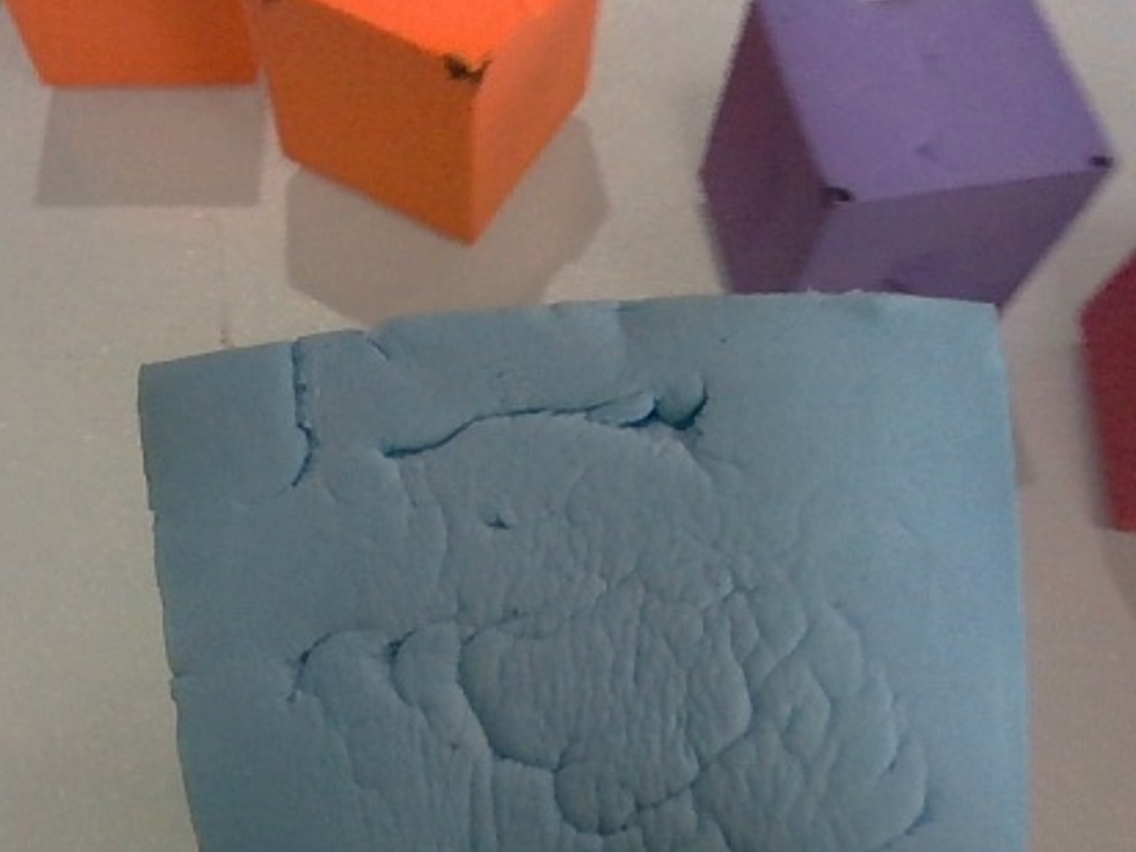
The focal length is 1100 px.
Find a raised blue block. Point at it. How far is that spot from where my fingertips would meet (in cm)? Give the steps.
Where the fingertips would meet: pixel (518, 786), depth: about 10.0 cm
Raised blue block: pixel (596, 778), depth: about 6.7 cm
Forward = object depth - fingertip depth = 6.7 - 10.0 = -3.3 cm
Right of the fingertips: about 0.2 cm
Down from the fingertips: about -0.8 cm
Total distance = sqrt(forward^2 + right^2 + down^2) = sqrt((-3.3)^2 + 0.2^2 + (-0.8)^2) = 3.4 cm
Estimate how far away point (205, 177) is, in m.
0.298
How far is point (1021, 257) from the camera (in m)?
0.239
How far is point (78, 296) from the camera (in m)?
0.284
